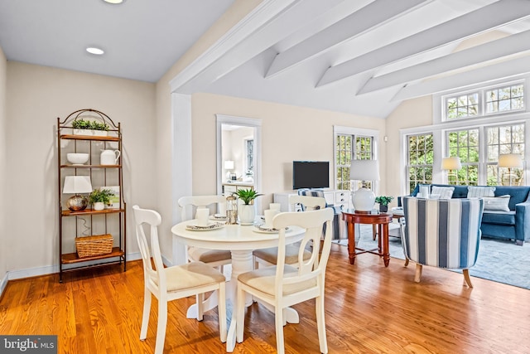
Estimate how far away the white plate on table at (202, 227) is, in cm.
241.6
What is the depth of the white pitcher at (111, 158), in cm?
388.7
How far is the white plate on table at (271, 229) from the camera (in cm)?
227.5
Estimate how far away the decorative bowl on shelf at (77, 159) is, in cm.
367.8
